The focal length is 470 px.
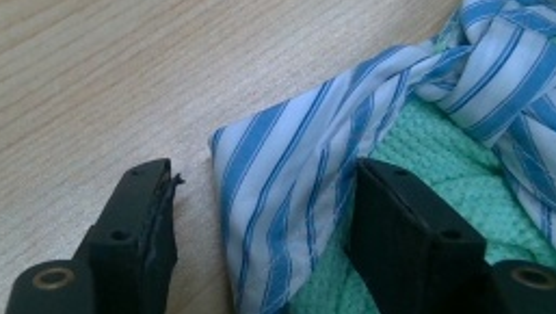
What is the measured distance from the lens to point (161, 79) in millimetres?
117

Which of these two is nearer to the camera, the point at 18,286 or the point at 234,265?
the point at 18,286

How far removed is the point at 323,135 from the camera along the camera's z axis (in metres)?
0.10

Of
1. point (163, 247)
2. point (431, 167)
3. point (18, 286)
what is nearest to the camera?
point (18, 286)

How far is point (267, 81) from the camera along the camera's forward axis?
121mm

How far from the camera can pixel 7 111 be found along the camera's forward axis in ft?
0.35

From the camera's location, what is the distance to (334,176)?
4.08 inches

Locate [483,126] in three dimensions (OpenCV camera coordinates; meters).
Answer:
(0.045, -0.007, 0.111)

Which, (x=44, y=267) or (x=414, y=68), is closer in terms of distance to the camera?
(x=44, y=267)

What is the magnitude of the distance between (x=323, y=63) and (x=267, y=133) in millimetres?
33

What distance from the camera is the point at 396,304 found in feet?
0.26

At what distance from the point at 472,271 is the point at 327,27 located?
0.08 metres

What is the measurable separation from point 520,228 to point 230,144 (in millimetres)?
61

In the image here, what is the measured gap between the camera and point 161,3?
0.12 meters

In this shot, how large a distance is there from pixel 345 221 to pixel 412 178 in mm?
18

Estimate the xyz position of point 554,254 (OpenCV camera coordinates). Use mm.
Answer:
(58, 21, 106)

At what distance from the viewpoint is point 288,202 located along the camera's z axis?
0.325ft

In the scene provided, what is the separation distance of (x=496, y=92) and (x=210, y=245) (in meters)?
0.07

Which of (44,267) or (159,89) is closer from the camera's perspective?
(44,267)

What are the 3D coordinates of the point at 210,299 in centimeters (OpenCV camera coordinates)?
(-1.6, 3.3, 10.6)

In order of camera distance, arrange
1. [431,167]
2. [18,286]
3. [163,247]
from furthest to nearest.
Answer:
1. [431,167]
2. [163,247]
3. [18,286]

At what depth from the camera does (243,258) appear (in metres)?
0.10

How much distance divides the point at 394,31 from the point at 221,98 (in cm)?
5.0
